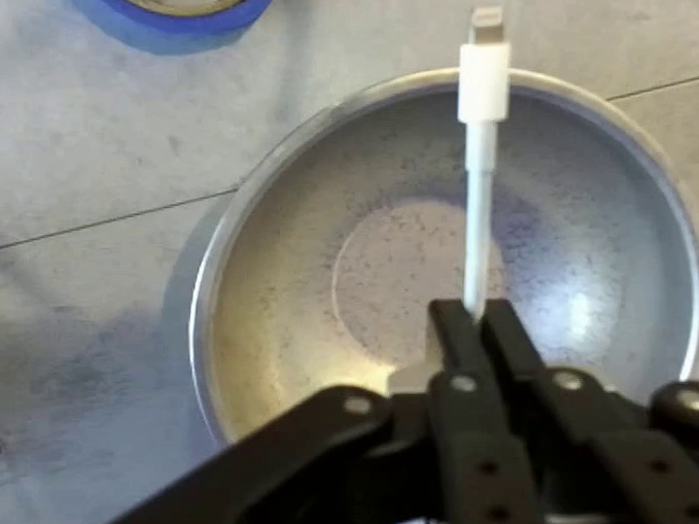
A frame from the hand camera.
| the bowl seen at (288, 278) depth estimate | 33.9 cm |
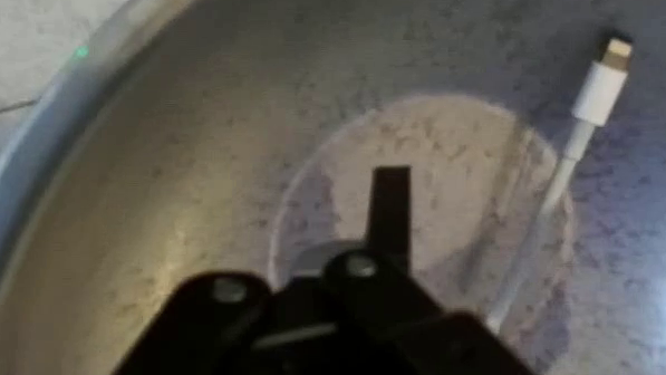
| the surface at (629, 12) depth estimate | 18.4 cm |
